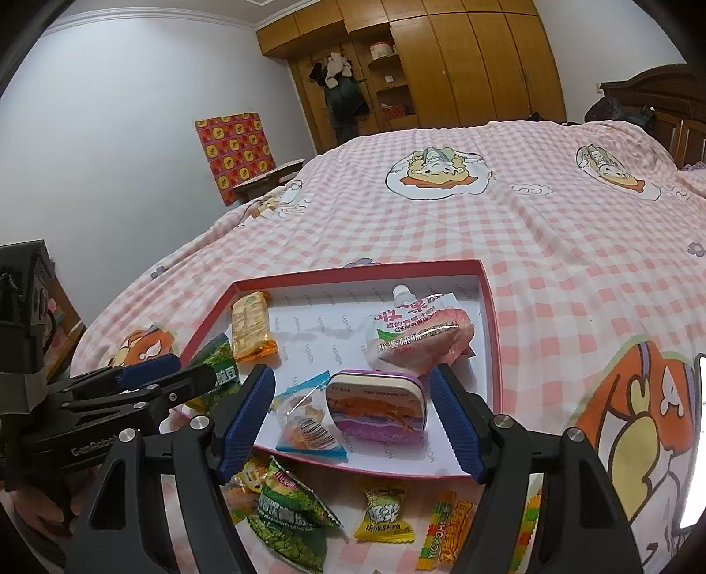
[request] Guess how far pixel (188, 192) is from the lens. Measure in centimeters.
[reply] 158.6 centimeters from the camera.
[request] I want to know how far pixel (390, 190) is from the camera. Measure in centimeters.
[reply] Looks like 58.4 centimeters.
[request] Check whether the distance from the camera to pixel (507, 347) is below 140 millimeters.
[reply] no
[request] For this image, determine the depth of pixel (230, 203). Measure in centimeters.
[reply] I'd say 198.4 centimeters.
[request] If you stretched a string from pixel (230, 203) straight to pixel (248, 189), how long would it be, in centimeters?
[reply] 19.9 centimeters or so.
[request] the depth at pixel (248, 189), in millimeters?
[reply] That's 2048 millimeters.
